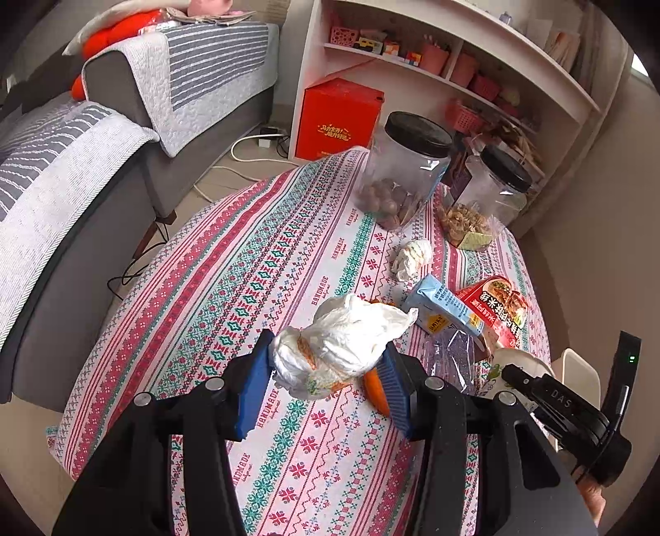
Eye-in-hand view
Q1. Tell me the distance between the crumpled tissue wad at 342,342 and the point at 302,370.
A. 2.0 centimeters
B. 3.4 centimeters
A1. A. 2.0 centimeters

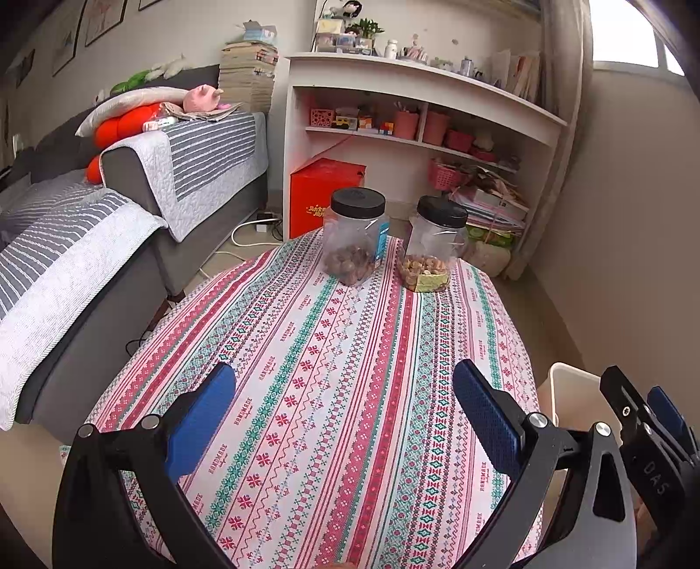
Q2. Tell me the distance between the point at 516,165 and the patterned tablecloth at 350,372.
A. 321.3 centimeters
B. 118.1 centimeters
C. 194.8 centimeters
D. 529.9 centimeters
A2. B. 118.1 centimeters

